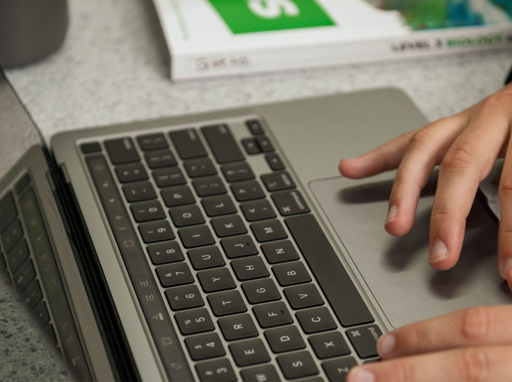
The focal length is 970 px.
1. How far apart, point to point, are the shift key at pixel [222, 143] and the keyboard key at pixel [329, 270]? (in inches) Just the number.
5.7
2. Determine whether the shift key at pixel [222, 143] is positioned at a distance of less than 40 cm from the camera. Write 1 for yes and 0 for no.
0
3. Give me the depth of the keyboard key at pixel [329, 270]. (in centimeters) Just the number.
62.9
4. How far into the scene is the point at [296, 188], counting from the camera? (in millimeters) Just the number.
691
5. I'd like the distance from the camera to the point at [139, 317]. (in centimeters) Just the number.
59.8
